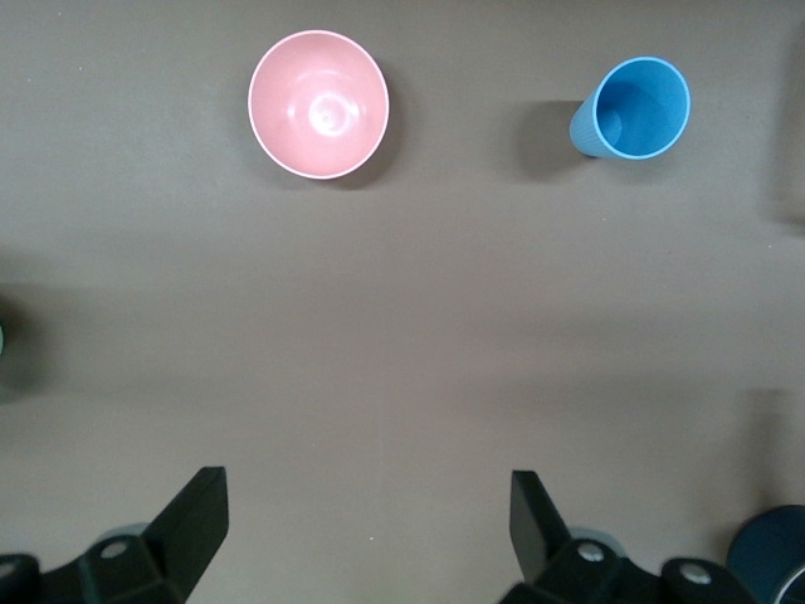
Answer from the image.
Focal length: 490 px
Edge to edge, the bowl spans 135 mm.
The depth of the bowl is 498 mm.
